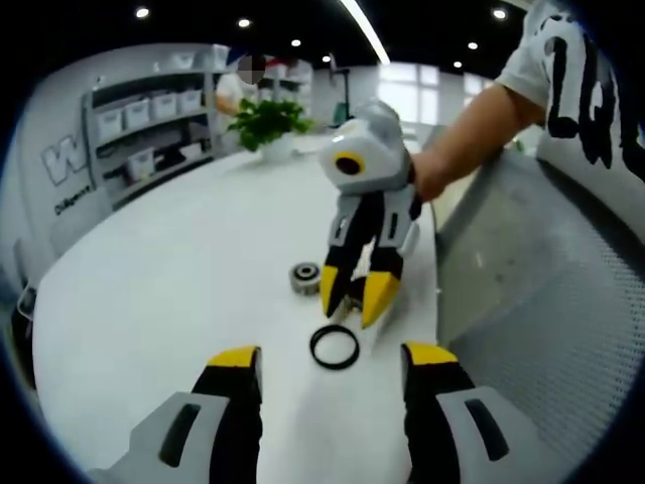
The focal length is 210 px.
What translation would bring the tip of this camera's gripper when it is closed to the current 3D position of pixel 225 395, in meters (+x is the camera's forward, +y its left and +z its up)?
(-0.056, 0.042, 0.004)

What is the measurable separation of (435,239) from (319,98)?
5.105 m

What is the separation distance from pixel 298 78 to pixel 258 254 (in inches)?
171.84

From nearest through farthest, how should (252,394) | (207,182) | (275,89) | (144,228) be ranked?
(252,394)
(144,228)
(207,182)
(275,89)

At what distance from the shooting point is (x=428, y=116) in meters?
3.717

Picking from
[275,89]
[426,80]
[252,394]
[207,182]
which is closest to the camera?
[252,394]

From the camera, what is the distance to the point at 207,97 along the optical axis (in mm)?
1652

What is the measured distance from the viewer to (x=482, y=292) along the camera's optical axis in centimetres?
19.5

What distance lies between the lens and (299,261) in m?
0.293

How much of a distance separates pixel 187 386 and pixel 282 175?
25.35 inches

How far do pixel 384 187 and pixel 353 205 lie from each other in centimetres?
4.1

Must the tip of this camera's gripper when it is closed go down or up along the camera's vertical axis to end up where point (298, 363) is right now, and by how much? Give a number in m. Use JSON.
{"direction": "down", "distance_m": 0.044}

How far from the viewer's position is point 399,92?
12.007ft

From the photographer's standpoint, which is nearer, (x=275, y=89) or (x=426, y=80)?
(x=275, y=89)

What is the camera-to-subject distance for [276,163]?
33.07 inches

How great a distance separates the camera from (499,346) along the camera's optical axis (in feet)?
0.429

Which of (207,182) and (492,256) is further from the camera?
(207,182)

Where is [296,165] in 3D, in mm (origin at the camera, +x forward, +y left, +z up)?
(775, 121, 317)

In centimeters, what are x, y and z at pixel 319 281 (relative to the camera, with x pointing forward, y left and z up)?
(24.0, 0.9, -3.8)

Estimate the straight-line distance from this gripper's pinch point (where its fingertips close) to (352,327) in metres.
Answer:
0.092

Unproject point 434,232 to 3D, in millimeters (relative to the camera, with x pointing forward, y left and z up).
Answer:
(355, -194, 29)

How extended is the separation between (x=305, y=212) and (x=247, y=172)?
48.7cm

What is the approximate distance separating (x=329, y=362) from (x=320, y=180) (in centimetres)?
51.5

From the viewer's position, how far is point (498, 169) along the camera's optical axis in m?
0.216

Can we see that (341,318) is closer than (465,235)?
Yes

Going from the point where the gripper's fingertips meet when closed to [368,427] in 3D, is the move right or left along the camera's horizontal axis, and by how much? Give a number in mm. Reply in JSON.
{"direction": "right", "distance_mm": 27}

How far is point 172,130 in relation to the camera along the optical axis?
72.30 inches
